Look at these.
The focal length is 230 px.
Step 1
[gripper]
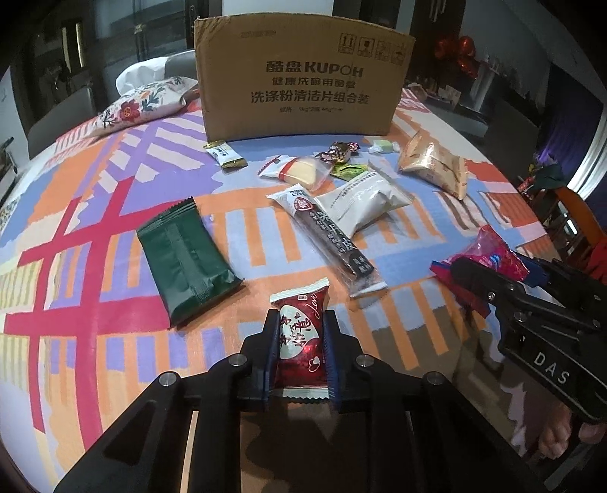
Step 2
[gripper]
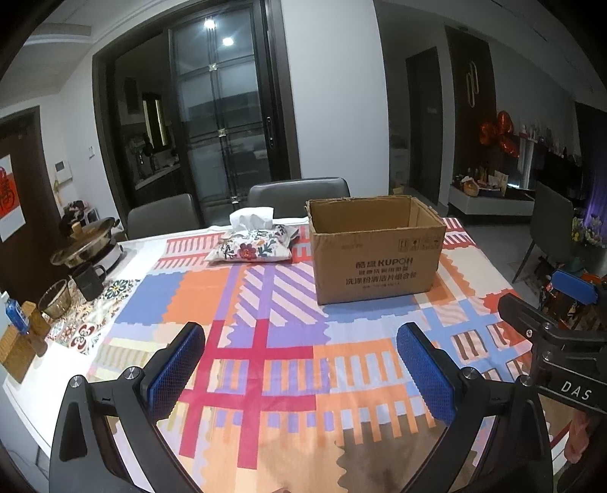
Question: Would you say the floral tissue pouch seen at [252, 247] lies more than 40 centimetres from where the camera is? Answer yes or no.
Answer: Yes.

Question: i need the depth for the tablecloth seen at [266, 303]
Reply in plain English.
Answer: Somewhere near 45.0 centimetres.

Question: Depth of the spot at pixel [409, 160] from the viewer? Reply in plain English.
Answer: About 318.9 centimetres.

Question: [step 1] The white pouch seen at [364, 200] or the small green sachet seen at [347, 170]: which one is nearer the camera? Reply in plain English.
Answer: The white pouch, it seems.

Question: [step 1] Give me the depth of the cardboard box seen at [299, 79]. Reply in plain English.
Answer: About 18.7 centimetres.

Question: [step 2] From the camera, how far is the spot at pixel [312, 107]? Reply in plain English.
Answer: That's 121.1 centimetres.

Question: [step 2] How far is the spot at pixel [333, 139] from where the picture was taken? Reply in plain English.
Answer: 132.5 centimetres, roughly.

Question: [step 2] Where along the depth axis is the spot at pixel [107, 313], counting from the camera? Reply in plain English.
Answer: I'd estimate 44.9 centimetres.

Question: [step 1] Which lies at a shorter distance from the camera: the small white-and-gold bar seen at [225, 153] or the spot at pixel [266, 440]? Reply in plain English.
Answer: The spot at pixel [266, 440] sits closer.

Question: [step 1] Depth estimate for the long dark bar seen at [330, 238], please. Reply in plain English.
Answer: Around 14.5 centimetres.

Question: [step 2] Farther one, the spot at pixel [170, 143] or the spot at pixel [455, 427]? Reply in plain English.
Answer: The spot at pixel [170, 143] is the more distant one.

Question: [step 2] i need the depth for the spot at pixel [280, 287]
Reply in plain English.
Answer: I'd estimate 48.7 centimetres.

